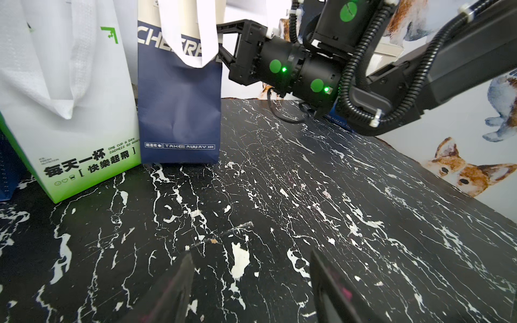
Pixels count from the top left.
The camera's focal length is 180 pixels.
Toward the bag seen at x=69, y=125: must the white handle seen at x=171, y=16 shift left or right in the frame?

left

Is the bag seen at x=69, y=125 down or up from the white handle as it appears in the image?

down

